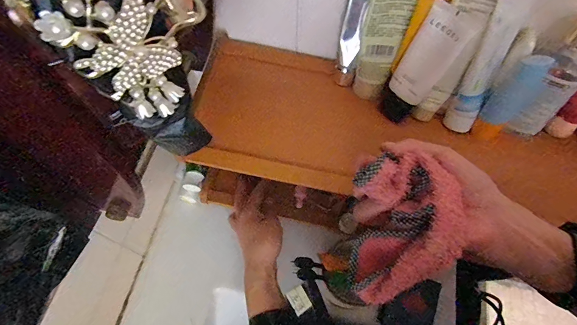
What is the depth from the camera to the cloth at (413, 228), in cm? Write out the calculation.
Edge pixels: (385, 152), (385, 302)
Actual size parallel to the image plane ≈ 12.9 cm
Size in pixels = 302 - 152 = 150 px
Focal length ≈ 350 px
Depth = focal length * actual size / size in pixels = 350 * 12.9 / 150 = 30.1 cm
